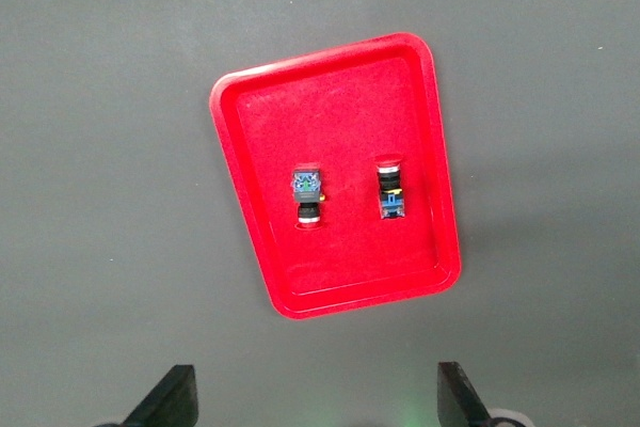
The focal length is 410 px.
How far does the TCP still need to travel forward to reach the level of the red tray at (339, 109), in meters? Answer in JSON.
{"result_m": 0.366}
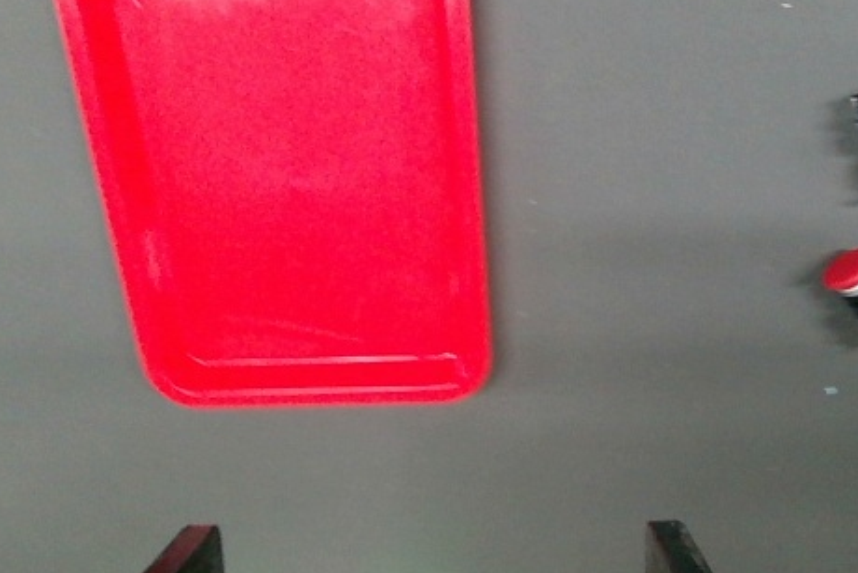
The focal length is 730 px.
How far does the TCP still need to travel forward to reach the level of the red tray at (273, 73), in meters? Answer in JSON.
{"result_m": 0.348}
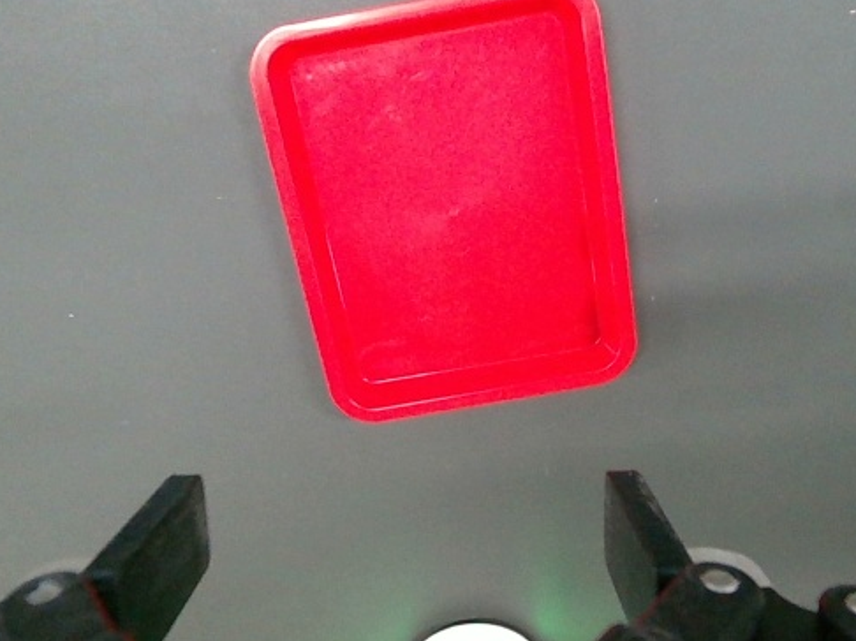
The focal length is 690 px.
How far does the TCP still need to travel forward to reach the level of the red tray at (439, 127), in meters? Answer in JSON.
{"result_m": 0.399}
